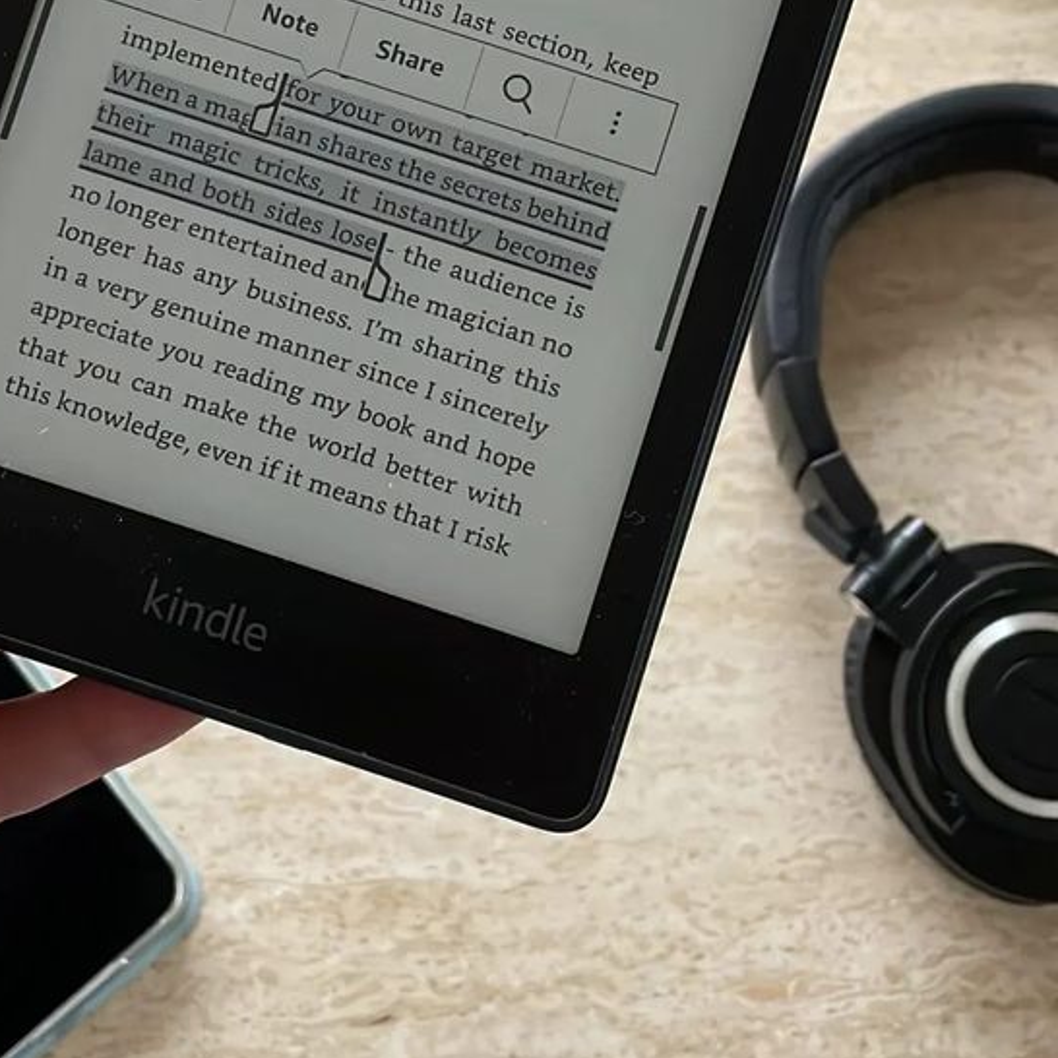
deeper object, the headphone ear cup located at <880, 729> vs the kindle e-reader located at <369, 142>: the headphone ear cup
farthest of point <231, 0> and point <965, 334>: point <965, 334>
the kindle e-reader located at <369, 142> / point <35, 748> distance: 0.137 m
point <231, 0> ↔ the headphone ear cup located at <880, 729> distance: 0.196 m
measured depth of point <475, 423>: 0.483 m
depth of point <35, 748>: 0.545 m
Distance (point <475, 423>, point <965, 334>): 0.154 m
